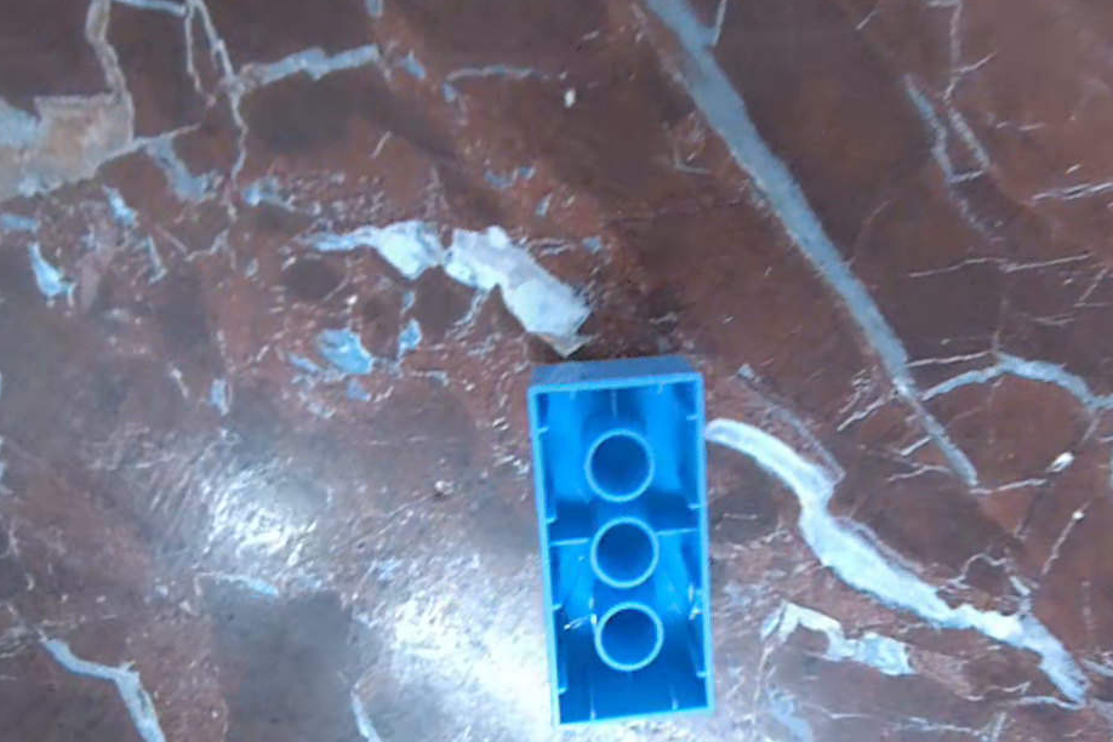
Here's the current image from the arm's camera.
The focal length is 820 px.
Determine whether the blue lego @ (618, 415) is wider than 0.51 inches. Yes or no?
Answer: Yes.
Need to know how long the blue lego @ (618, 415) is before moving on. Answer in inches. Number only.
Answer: 2.6
